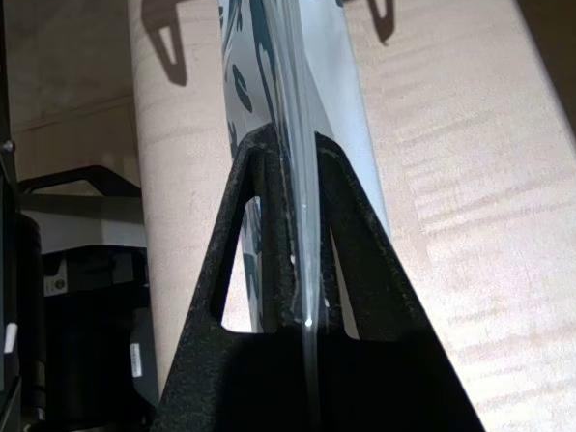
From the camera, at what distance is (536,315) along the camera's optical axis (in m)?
0.272

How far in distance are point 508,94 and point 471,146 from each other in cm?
3.4

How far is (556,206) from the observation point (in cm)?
28.7

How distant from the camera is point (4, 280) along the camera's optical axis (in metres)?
0.426

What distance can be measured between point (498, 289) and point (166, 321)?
0.148m

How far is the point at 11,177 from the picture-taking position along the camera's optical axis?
1.558 feet

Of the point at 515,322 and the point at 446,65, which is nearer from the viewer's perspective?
the point at 515,322

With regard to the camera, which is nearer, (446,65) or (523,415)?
(523,415)

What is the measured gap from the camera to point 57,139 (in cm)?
123.7

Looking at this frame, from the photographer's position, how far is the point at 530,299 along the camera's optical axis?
0.899 feet

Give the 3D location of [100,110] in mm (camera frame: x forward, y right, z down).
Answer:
(1250, -391, -219)

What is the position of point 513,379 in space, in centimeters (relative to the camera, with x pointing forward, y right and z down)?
(26.4, 9.0, 6.5)

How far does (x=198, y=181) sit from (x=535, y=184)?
15.7 cm

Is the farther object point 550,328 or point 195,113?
point 195,113

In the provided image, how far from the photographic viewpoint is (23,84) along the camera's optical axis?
130.2 cm

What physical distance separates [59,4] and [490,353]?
1367mm

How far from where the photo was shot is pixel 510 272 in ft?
0.914

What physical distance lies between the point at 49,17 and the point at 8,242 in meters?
1.077

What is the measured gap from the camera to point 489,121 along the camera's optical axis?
303 millimetres

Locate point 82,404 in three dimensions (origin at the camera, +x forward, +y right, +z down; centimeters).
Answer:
(83.0, -27.6, 25.1)

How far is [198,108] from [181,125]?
0.013m
